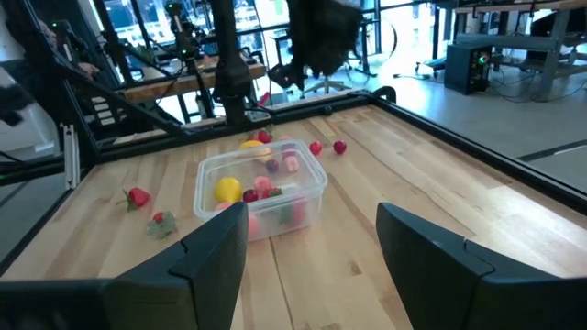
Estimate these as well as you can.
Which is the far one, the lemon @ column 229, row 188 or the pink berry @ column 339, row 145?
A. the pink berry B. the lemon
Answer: A
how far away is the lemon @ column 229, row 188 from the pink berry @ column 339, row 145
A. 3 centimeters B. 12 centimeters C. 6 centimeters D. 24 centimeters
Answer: D
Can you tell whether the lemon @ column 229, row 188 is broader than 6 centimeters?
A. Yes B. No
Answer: B
